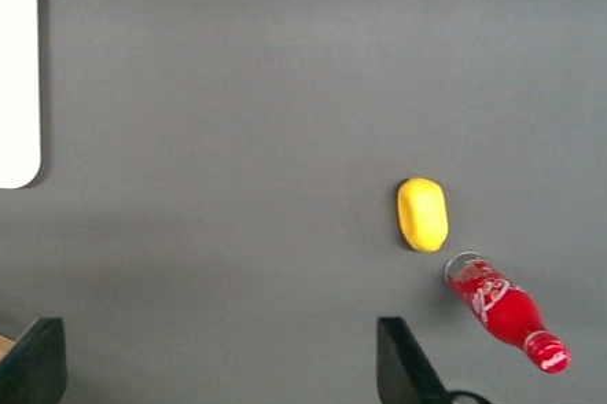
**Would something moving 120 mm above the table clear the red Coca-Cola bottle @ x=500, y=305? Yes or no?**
No

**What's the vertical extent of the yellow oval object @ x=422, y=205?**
45 mm

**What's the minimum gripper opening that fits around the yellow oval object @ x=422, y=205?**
46 mm

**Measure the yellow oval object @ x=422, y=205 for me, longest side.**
80 mm

